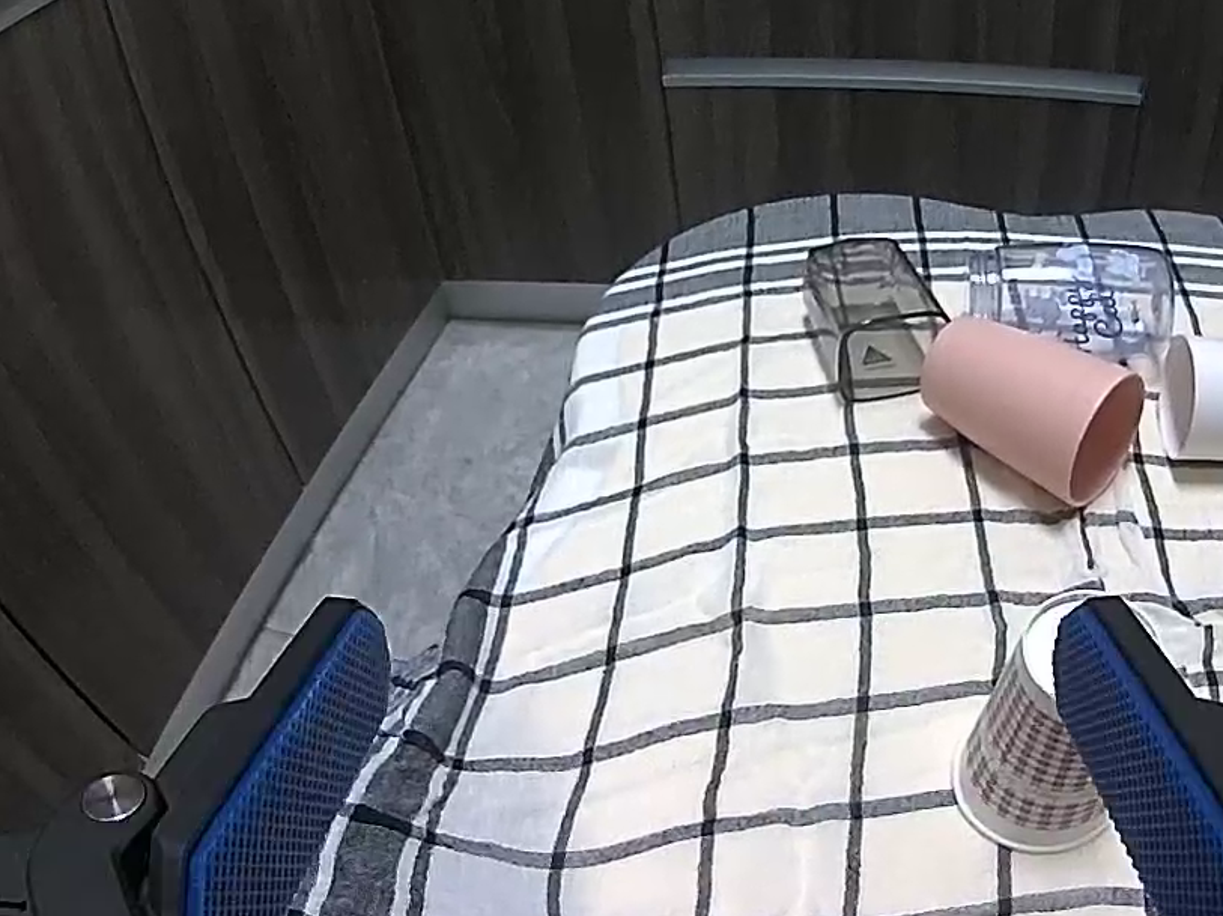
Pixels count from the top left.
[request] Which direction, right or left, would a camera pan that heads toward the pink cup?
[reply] right
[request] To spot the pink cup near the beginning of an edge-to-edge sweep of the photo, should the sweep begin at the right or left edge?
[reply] right
